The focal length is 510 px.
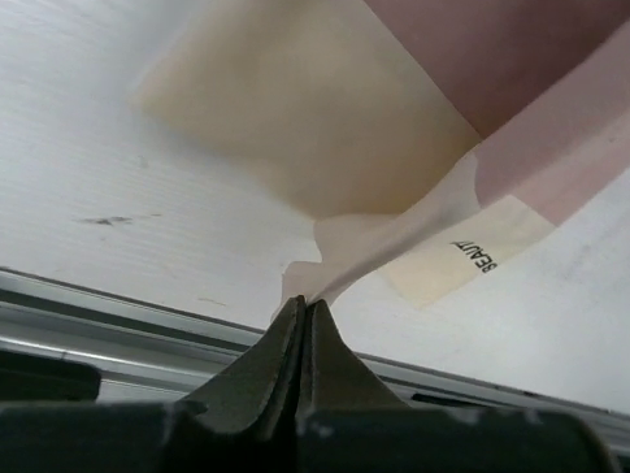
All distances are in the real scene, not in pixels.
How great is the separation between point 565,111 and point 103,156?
160 millimetres

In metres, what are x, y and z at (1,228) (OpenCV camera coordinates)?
(-0.115, -0.003, 0.189)

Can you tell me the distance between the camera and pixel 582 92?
171 millimetres

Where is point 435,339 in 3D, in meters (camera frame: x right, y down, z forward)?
(0.065, 0.056, 0.274)

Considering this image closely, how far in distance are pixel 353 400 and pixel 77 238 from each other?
0.157 meters

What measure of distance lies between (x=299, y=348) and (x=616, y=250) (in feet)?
0.709

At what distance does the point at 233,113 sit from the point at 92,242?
77 millimetres

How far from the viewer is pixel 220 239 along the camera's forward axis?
0.683ft

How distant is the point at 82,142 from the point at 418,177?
0.123 metres

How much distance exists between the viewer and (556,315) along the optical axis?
0.278 m

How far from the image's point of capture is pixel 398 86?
0.581 ft

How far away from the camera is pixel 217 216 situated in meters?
0.201

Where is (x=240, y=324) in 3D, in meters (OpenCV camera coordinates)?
(-0.035, 0.041, 0.242)

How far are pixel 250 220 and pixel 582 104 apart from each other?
0.418 ft

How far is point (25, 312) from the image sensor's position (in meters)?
0.218

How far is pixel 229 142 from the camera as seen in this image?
182 mm

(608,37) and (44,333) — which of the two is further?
(44,333)

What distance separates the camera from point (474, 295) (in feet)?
0.839

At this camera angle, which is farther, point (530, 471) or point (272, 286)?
point (272, 286)

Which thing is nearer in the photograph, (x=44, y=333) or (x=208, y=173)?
(x=208, y=173)

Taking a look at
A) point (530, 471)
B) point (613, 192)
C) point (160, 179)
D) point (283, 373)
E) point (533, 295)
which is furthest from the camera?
point (533, 295)

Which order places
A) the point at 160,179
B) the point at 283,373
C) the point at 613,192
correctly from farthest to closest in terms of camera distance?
1. the point at 613,192
2. the point at 160,179
3. the point at 283,373

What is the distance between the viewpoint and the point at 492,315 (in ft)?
0.882
